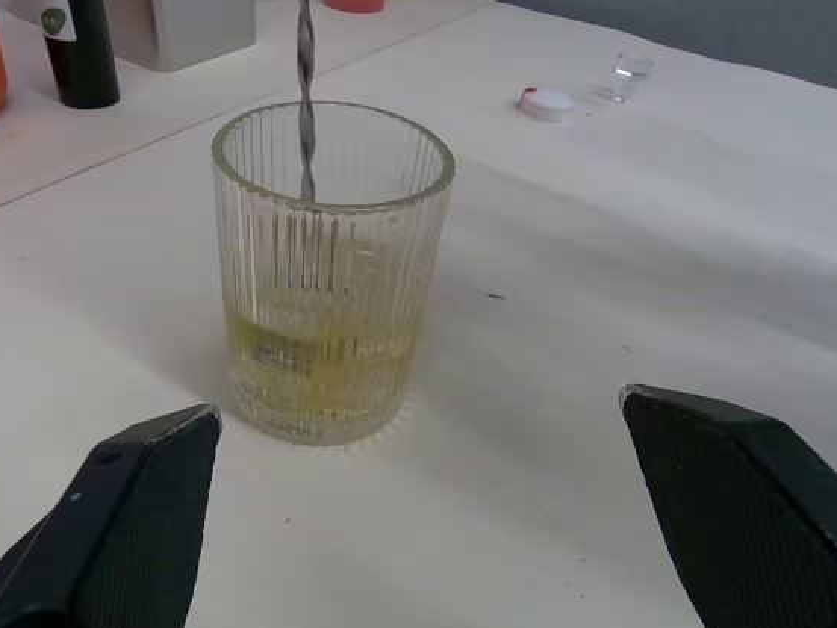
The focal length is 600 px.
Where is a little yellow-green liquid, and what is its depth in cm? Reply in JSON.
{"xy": [321, 341], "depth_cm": 17.9}
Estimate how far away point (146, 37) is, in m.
0.425
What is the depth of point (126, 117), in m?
0.384
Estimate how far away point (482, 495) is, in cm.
20.0
